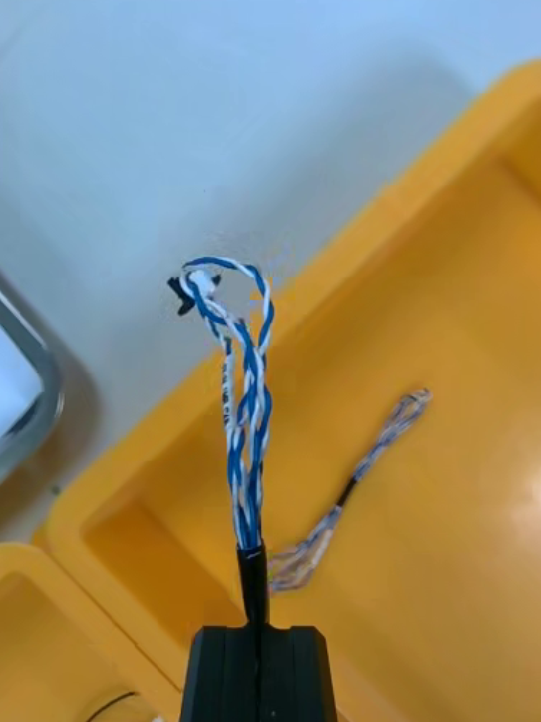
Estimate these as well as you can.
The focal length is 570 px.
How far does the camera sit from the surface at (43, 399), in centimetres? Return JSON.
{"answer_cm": 29.0}
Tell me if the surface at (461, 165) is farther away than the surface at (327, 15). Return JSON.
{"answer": false}
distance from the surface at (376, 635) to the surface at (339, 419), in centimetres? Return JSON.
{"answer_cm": 12.3}
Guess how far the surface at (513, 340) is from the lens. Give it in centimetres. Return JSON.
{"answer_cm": 29.7}
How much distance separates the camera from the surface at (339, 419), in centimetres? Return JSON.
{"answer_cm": 30.6}
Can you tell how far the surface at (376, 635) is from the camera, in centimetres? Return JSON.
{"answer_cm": 31.3}
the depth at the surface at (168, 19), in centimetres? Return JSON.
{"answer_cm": 29.9}
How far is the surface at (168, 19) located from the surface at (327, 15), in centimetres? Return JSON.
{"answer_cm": 8.4}
